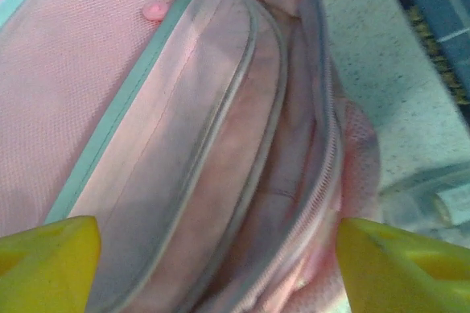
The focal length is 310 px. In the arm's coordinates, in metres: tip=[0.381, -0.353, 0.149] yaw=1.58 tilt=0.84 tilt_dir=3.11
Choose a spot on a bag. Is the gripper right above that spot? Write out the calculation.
Bag: at (149, 88)
Where the gripper would land: (211, 237)
Offset right in the picture ≈ -0.036 m
Offset up in the picture ≈ 0.079 m
Picture right, in the arm's axes = (cos(yaw), sin(yaw)) = (cos(1.58), sin(1.58)) = (-0.009, 1.000)
Picture up, in the arm's axes = (-sin(yaw), cos(yaw)) = (-1.000, -0.009)
Move = offset right × picture right + offset up × picture up = -0.036 × (-0.009, 1.000) + 0.079 × (-1.000, -0.009) = (-0.079, -0.037) m
Goal = tip + move = (0.381, -0.353) + (-0.079, -0.037) = (0.302, -0.390) m
Length of the move = √((-0.079)² + (-0.037)²) = 0.087 m
Lined up (within 0.02 m)? 0.087 ≥ 0.02, so no
